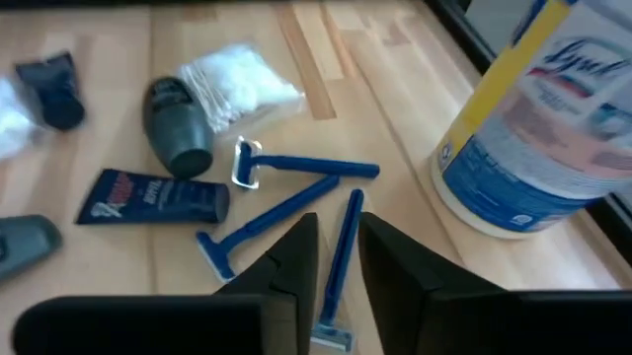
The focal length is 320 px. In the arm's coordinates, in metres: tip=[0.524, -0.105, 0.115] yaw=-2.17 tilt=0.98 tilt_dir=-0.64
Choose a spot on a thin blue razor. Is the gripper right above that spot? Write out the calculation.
Thin blue razor: at (332, 336)
Going straight down, the gripper lands at: (318, 311)
Error right in the image ≈ 0.007 m
Error up in the image ≈ -0.016 m
Image right, in the arm's axes = (cos(yaw), sin(yaw)) = (cos(-2.17), sin(-2.17)) = (-0.564, -0.826)
Image up, in the arm's axes = (-sin(yaw), cos(yaw)) = (0.826, -0.564)
Move = error right × image right + error up × image up = 0.007 × (-0.564, -0.826) + (-0.016) × (0.826, -0.564) = (-0.017, 0.003) m
New position = tip + move = (0.524, -0.105) + (-0.017, 0.003) = (0.507, -0.102) m
Length of the move = √((-0.017)² + 0.003²) = 0.017 m
Lined up (within 0.02 m)? 0.017 < 0.02, so yes
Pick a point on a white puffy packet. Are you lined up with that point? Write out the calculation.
White puffy packet: at (247, 97)
Going straight down, the gripper lands at: (318, 311)
Error right in the image ≈ -0.064 m
Error up in the image ≈ 0.168 m
Image right, in the arm's axes = (cos(yaw), sin(yaw)) = (cos(-2.17), sin(-2.17)) = (-0.564, -0.826)
Image up, in the arm's axes = (-sin(yaw), cos(yaw)) = (0.826, -0.564)
Move = error right × image right + error up × image up = -0.064 × (-0.564, -0.826) + 0.168 × (0.826, -0.564) = (0.175, -0.042) m
New position = tip + move = (0.524, -0.105) + (0.175, -0.042) = (0.699, -0.147) m
Length of the move = √(0.175² + (-0.042)²) = 0.180 m
Lined up (within 0.02 m)? 0.180 ≥ 0.02, so no
